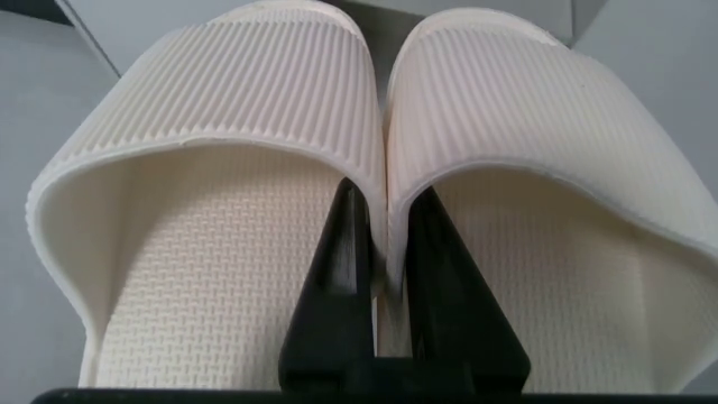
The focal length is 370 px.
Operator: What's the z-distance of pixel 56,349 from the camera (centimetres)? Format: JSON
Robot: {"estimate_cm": 56.2}
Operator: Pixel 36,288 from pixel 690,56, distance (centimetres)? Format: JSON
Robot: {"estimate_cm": 90.5}
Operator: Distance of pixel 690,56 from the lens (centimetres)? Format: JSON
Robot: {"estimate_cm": 31.9}
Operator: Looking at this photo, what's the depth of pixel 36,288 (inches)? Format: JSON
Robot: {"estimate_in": 23.5}
